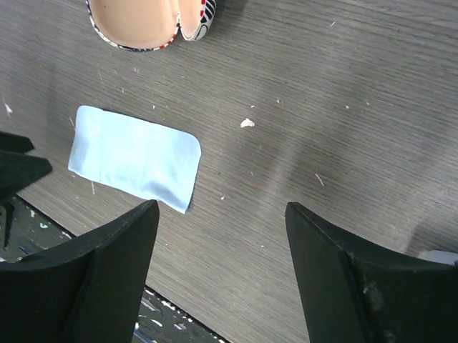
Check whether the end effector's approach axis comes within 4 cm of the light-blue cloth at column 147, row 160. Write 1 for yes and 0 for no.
0

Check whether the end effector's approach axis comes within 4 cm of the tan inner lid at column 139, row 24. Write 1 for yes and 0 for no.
0

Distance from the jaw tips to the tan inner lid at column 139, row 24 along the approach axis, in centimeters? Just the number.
12.1

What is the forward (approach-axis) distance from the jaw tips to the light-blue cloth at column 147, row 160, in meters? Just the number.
0.086

